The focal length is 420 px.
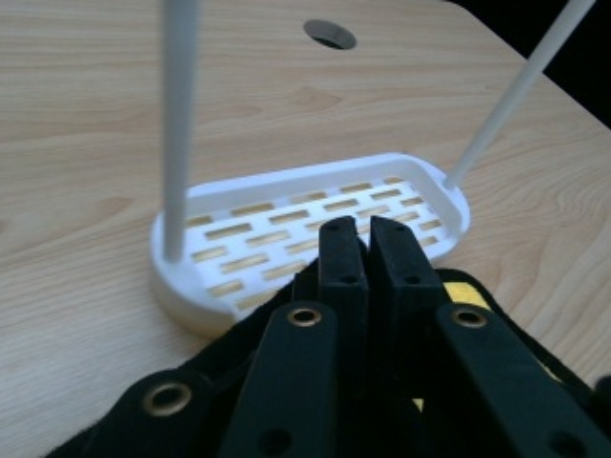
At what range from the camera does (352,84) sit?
326 mm

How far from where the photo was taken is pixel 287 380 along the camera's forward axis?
0.055m

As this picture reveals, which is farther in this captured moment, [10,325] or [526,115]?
[526,115]

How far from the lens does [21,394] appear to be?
0.143 meters

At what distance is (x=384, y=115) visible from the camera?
31.1 centimetres

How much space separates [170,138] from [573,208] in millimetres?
305

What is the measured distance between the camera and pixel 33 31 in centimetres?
26.2

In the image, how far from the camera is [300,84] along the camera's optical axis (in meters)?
0.306

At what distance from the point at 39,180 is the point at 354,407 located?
7.35 inches

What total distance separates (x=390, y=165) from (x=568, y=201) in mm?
166

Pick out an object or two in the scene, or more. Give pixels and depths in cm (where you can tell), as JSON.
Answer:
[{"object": "white rack", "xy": [298, 224], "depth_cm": 20.6}, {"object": "cloth", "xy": [461, 292]}]

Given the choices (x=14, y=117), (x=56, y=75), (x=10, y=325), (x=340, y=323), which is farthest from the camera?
(x=56, y=75)

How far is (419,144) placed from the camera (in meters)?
0.299

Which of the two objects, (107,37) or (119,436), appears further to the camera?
(107,37)

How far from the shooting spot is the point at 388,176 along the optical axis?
245mm

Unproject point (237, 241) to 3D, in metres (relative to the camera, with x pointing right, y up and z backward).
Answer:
(-0.031, -0.006, -0.189)

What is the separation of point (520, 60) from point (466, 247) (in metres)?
0.330

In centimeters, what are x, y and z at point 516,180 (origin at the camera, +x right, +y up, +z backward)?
(15.9, 3.7, -30.5)
